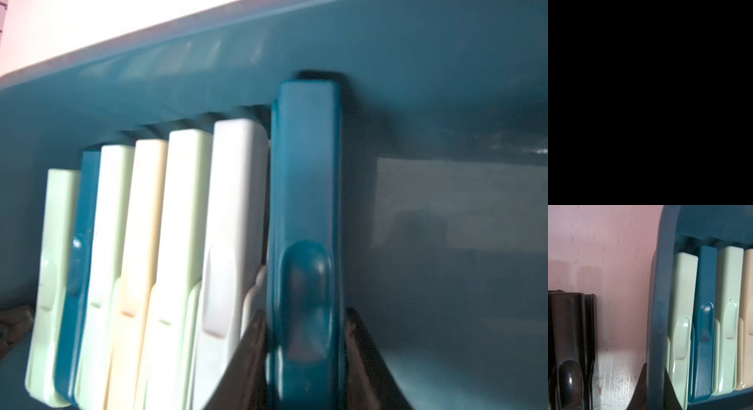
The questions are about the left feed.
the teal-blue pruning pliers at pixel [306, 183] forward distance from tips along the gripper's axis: 7 mm.
